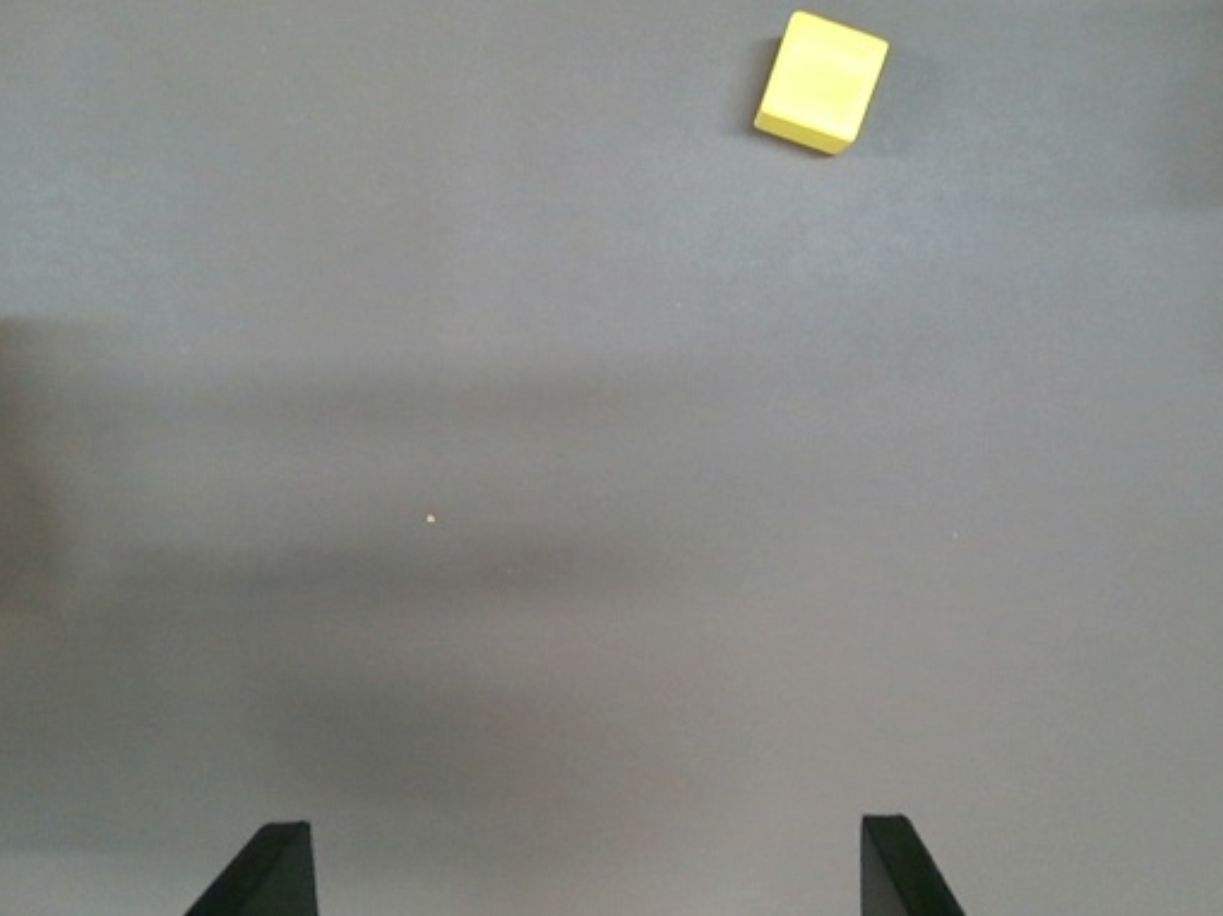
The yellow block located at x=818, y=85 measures 5.0 centimeters across.
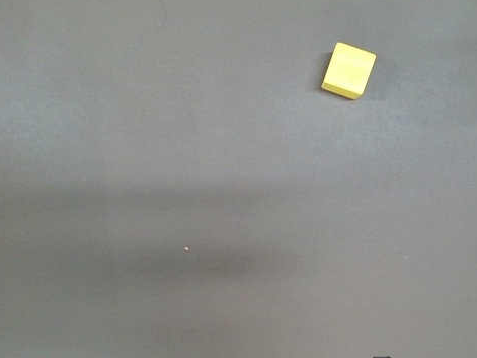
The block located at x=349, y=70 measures 5.0 centimeters across.
